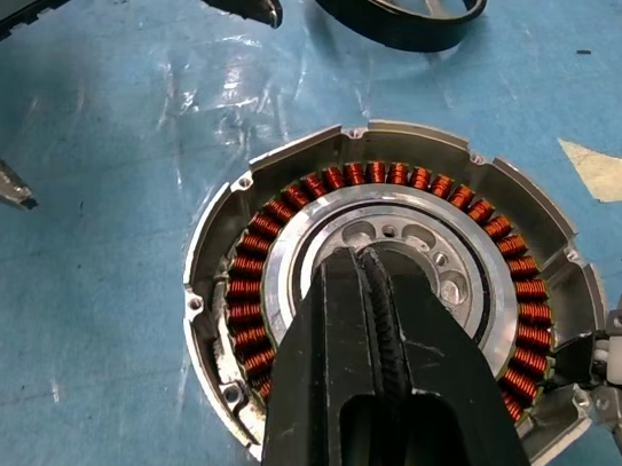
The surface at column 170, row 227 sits 15.2cm from the camera.
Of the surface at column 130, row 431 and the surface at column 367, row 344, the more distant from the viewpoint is the surface at column 130, row 431.
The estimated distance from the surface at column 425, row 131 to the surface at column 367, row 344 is 8.1cm.
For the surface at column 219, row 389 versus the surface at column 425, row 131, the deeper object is the surface at column 425, row 131.
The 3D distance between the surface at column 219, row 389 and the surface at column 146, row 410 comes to 3.8cm.
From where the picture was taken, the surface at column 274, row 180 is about 12.6cm away.
